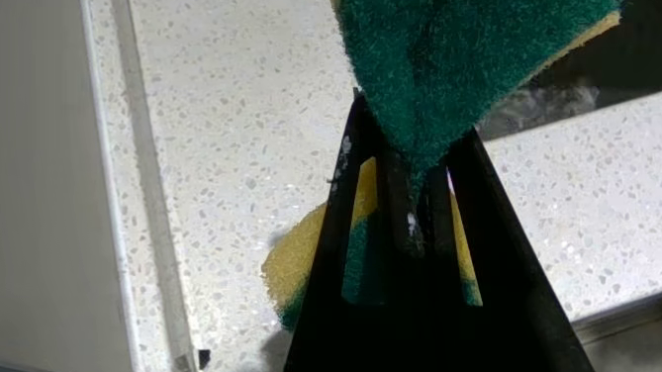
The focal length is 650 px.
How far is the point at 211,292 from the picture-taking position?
0.311 meters

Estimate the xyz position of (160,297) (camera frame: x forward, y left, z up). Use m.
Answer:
(0.285, 0.074, -0.048)

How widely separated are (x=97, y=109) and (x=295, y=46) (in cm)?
11.3

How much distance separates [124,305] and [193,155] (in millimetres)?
90

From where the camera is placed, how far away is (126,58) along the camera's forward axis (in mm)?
334

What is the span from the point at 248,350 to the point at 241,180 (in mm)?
84

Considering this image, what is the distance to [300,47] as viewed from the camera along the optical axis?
1.181 feet

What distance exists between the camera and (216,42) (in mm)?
363

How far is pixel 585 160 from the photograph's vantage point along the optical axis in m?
0.320

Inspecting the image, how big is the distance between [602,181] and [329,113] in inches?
5.65

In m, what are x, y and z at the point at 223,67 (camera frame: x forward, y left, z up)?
(0.357, 0.060, 0.066)

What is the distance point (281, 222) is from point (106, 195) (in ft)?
0.272

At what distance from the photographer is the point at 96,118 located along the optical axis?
306 millimetres

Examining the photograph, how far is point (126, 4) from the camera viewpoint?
361 millimetres

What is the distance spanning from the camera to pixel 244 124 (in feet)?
1.126

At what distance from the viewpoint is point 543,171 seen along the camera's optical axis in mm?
318

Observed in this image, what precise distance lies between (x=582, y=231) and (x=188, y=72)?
22.2 centimetres

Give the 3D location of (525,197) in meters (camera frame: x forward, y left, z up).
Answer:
(0.314, -0.095, -0.005)
